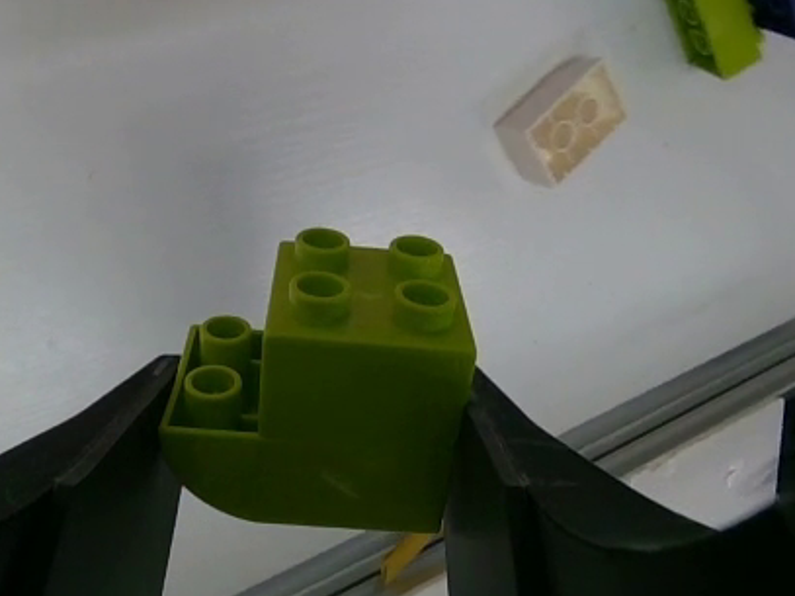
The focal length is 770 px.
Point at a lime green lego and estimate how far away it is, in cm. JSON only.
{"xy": [331, 387], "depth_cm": 11.6}
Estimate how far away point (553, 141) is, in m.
0.318
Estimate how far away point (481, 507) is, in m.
0.101
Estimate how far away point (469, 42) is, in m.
0.310
